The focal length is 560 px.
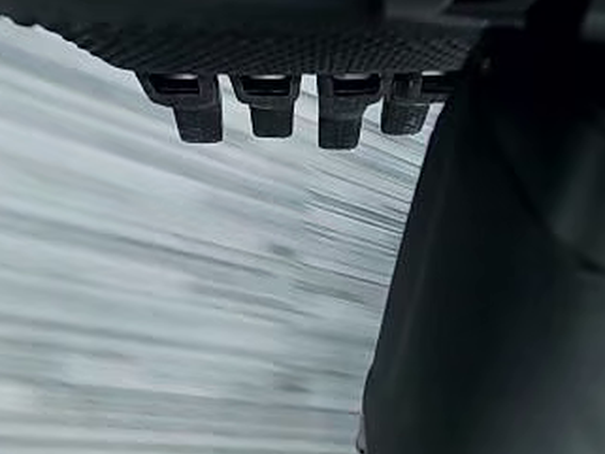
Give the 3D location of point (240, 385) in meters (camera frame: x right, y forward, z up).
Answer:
(-0.076, 0.684, -0.193)

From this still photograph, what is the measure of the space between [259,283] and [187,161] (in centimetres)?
17.6

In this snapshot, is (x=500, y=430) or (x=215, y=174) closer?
(x=500, y=430)

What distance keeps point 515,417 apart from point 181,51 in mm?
59

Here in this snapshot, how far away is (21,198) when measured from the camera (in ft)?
1.84

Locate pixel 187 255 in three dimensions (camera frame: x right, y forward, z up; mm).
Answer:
(-135, 658, -33)

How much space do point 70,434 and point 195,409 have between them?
13.6 cm

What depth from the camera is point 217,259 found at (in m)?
0.68

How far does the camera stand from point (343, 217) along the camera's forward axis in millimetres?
796

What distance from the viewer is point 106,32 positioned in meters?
0.07

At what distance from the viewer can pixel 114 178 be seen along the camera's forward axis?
0.61m

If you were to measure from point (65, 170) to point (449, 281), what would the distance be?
0.60m

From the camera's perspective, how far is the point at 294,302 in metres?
0.74

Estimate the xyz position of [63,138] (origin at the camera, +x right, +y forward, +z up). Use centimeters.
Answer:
(-25.0, 58.8, 9.3)

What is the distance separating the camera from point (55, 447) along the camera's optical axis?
0.56m

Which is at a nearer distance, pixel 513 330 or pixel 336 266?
pixel 513 330

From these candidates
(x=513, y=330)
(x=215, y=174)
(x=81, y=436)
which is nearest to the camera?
(x=513, y=330)

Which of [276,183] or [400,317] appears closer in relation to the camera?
[400,317]

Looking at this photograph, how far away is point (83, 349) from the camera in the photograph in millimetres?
585

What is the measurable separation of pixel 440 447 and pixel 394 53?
0.04m

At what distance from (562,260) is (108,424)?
2.064ft

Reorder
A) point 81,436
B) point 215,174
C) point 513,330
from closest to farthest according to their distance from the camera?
point 513,330
point 81,436
point 215,174

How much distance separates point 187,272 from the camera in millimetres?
657
